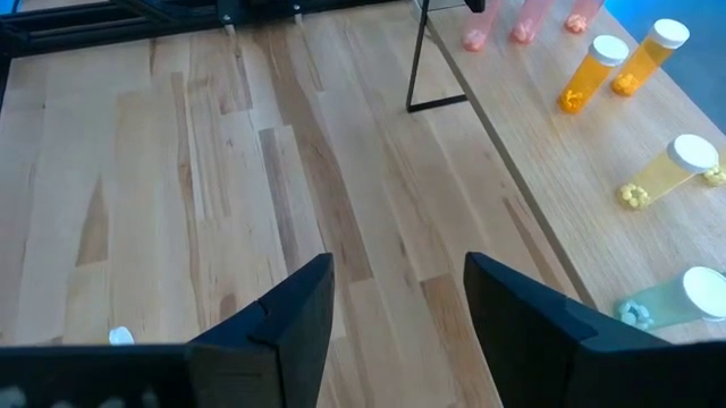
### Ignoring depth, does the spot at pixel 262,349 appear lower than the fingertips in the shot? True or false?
True

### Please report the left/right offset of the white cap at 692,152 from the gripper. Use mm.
193 mm to the right

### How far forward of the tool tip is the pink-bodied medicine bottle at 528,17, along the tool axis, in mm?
About 294 mm

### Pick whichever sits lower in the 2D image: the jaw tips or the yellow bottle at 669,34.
The jaw tips

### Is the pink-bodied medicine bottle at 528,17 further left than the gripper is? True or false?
False

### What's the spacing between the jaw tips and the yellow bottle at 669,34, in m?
About 0.326 m

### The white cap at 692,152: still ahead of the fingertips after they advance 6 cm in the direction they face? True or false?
True

